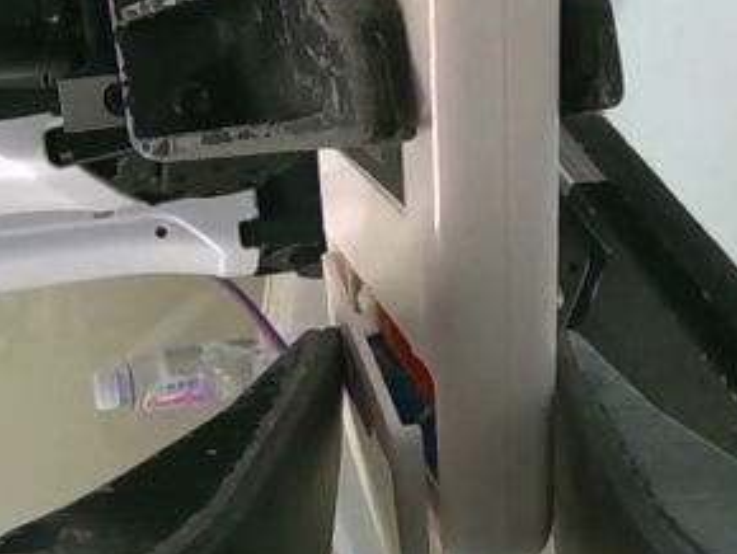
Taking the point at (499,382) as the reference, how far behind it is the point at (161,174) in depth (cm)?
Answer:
20.1
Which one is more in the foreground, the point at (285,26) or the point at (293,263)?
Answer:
point at (285,26)
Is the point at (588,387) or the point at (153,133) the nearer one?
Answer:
point at (588,387)
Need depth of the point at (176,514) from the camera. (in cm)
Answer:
8.1
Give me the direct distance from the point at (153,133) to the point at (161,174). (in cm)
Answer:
15.2
